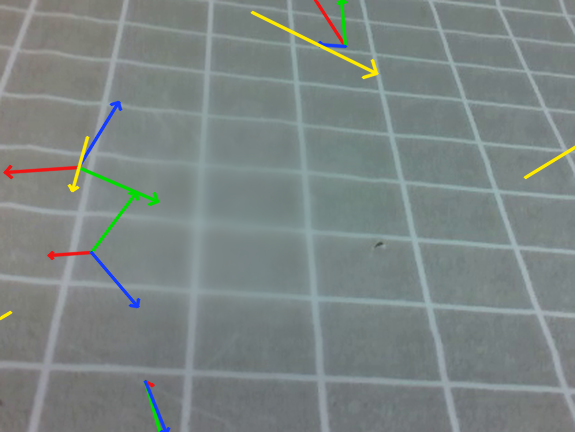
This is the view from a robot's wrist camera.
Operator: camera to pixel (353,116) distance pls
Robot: 428 mm
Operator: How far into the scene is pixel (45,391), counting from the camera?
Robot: 289 mm
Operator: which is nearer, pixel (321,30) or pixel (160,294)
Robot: pixel (160,294)
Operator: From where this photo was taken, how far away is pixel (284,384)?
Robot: 305 mm
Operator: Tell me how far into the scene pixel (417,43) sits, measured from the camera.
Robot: 490 mm
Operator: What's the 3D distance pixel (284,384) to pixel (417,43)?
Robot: 260 mm
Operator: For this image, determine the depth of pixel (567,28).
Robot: 534 mm
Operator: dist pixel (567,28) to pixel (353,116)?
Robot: 197 mm
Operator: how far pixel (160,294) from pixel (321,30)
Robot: 220 mm
